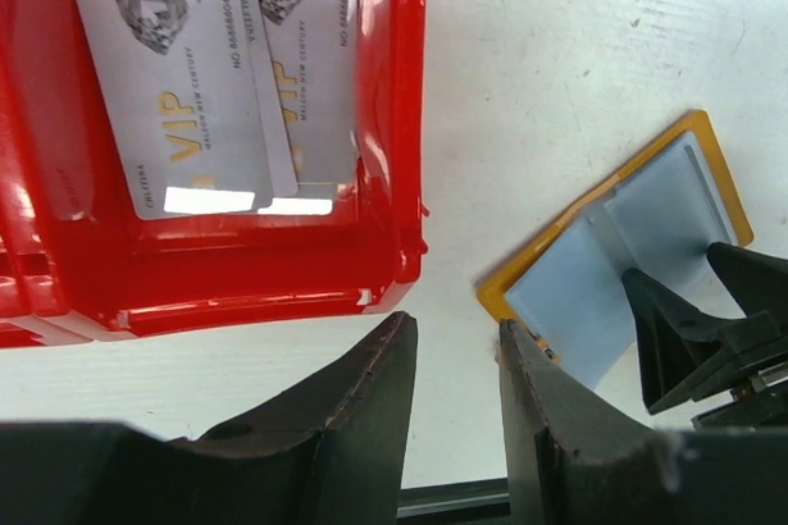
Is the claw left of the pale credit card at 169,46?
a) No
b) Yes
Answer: a
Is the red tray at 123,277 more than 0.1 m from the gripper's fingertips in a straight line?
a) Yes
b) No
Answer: a
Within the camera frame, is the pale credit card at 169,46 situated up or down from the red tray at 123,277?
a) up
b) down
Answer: a
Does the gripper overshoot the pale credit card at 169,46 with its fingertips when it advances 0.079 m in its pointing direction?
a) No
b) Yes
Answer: a
